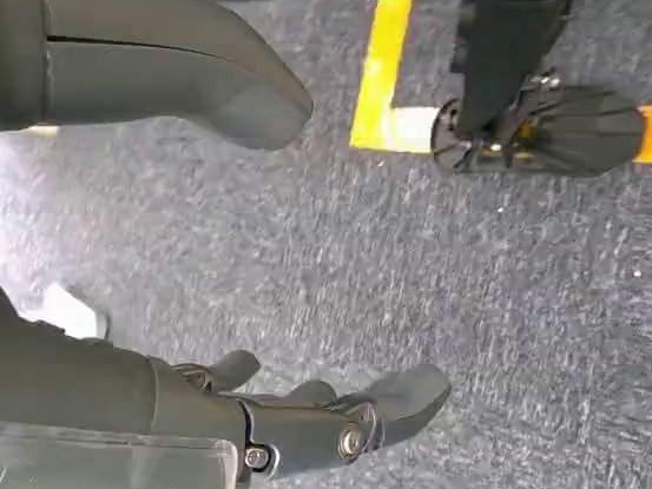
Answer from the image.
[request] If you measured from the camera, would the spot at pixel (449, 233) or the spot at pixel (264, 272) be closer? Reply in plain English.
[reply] The spot at pixel (449, 233) sits closer.
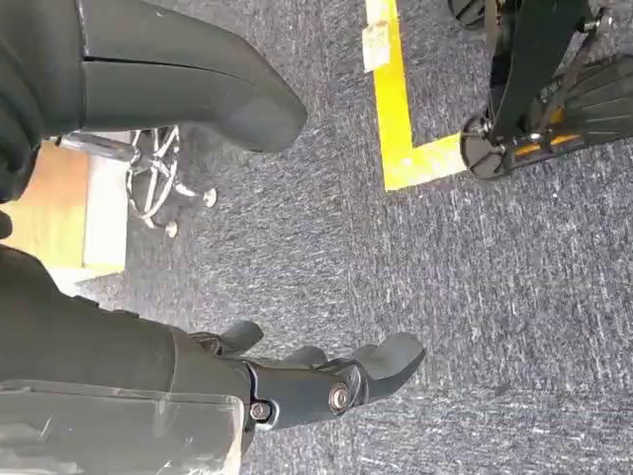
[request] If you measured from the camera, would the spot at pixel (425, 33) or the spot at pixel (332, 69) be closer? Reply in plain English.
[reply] The spot at pixel (425, 33) sits closer.
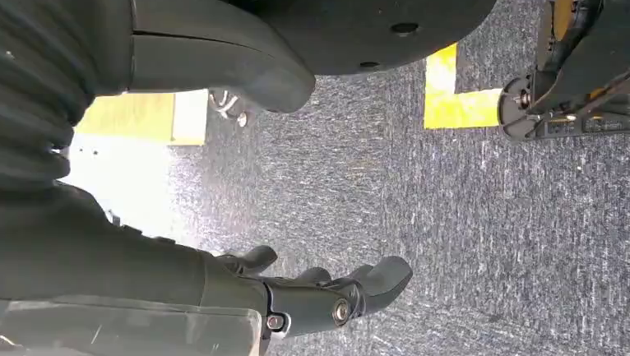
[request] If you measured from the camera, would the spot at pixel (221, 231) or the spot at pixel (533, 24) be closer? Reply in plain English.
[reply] The spot at pixel (533, 24) sits closer.
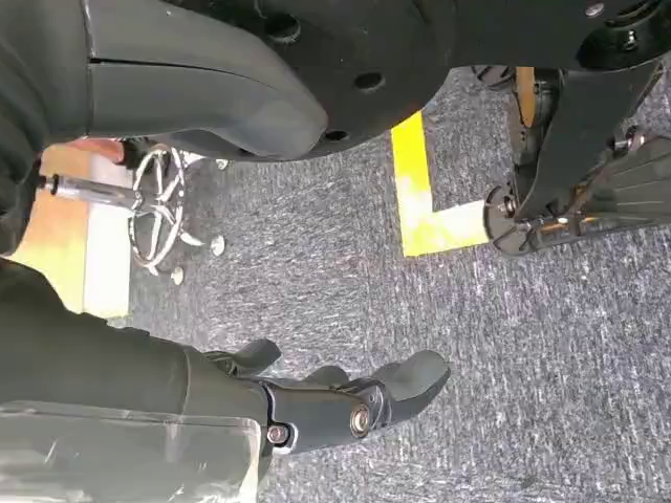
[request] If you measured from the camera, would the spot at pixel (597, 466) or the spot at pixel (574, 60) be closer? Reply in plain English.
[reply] The spot at pixel (574, 60) sits closer.
